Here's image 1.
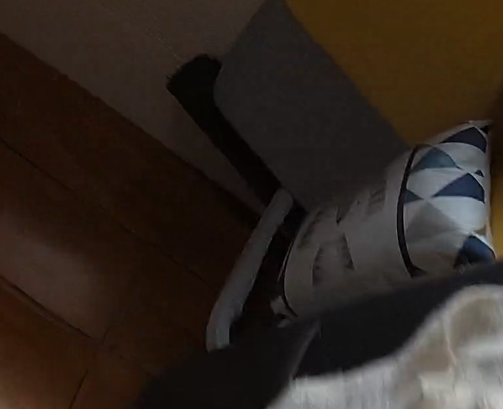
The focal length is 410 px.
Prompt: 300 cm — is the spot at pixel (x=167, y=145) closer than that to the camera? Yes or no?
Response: yes

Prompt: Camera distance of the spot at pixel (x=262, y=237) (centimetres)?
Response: 96.3

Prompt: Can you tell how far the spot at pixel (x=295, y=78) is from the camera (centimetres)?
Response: 83.6

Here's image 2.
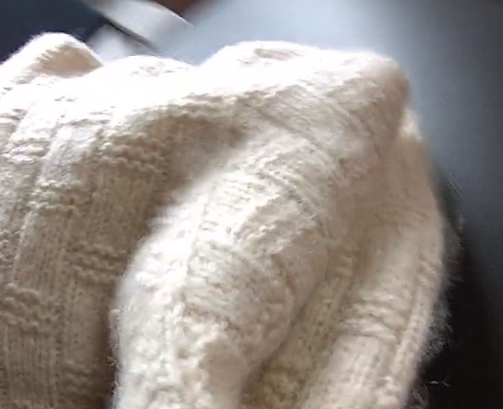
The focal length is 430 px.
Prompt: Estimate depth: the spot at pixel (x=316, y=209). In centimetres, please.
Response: 10.1

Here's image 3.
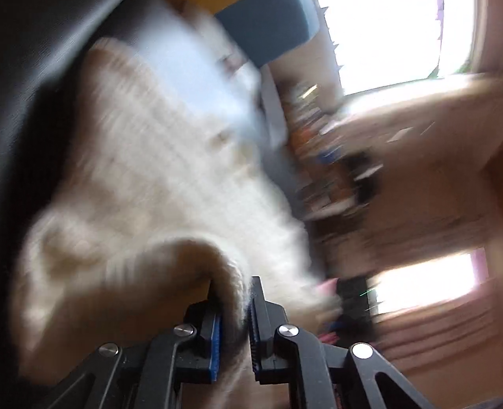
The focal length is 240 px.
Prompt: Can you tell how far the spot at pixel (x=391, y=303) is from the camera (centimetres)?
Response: 260.4

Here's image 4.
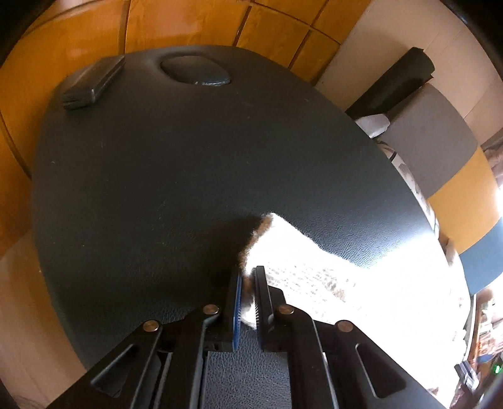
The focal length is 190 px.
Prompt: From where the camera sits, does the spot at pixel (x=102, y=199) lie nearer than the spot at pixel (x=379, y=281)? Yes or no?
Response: yes

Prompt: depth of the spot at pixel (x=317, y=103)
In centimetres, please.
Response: 32.1

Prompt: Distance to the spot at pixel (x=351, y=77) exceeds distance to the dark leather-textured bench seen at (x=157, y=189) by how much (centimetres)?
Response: 60.7

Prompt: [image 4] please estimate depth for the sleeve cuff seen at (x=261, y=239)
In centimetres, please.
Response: 14.3

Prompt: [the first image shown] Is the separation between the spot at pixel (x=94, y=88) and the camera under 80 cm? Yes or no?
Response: no

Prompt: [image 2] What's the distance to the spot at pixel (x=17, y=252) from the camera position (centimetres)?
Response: 11.6

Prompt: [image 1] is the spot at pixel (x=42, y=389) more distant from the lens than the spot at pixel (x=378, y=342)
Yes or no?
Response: yes

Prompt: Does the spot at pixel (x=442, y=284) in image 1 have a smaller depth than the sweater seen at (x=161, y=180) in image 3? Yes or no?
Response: no

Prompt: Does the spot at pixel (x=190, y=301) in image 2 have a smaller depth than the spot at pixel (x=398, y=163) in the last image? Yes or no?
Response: yes

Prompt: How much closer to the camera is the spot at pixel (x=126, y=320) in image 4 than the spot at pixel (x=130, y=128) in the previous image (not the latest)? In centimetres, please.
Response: 9.1

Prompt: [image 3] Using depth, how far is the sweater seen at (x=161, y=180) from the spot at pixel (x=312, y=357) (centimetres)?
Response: 19.4

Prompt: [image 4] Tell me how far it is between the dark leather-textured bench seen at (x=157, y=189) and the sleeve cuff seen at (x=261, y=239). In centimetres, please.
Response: 8.9

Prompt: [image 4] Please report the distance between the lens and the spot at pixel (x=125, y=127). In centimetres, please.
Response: 15.4

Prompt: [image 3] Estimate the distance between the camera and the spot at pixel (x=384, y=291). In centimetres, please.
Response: 265.3

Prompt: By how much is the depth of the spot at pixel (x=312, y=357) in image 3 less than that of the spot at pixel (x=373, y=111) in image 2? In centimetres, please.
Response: 5.5

